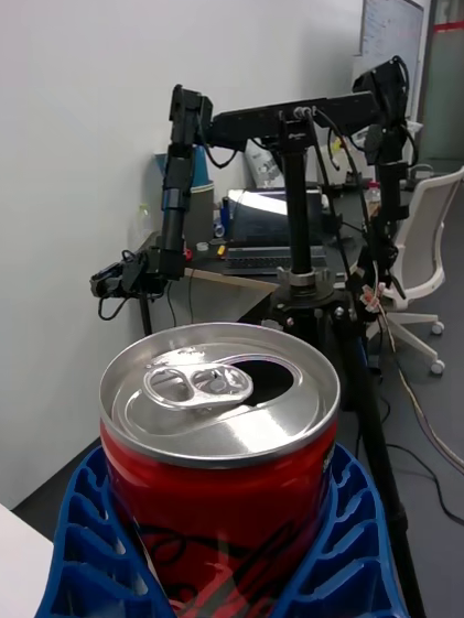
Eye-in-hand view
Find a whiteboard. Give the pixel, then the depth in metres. column 389, row 29, 3.04m
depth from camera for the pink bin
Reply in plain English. This image doesn't seem to have a pink bin in it.
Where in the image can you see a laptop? column 259, row 236
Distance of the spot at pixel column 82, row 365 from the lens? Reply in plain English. 1.58m or so.
